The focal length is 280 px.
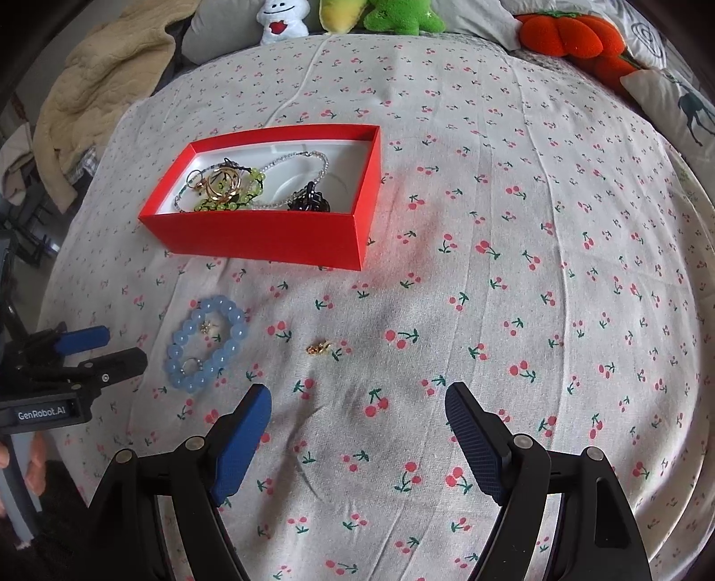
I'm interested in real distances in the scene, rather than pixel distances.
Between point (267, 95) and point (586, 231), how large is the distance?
1.372ft

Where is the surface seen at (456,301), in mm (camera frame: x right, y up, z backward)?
(61, 8, -163)

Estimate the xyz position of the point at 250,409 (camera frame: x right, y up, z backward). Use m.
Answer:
(-0.039, -0.034, -0.089)

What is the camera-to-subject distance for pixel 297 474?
5.19 inches

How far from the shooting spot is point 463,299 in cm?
16.3

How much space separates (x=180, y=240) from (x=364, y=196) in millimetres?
149

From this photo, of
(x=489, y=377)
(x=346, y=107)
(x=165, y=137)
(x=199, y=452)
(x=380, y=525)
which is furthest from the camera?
(x=165, y=137)

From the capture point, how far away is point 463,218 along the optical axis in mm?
186

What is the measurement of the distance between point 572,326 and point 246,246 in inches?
9.21

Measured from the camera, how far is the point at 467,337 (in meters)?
0.155

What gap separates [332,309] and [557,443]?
170 mm

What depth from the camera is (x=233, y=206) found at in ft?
0.525

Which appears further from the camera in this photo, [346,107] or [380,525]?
[346,107]

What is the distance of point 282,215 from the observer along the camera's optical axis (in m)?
0.138

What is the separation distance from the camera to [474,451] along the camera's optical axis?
7.8 cm

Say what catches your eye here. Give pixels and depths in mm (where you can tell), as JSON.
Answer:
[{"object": "beige blanket", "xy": [90, 90]}, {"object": "orange pumpkin cushion", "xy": [567, 33]}, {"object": "small gold earring", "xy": [319, 348], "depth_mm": 167}, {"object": "blue bead bracelet", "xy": [177, 344]}, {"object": "red box", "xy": [268, 235], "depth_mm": 159}]

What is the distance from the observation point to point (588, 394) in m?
0.131

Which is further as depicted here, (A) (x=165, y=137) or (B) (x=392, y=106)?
(A) (x=165, y=137)
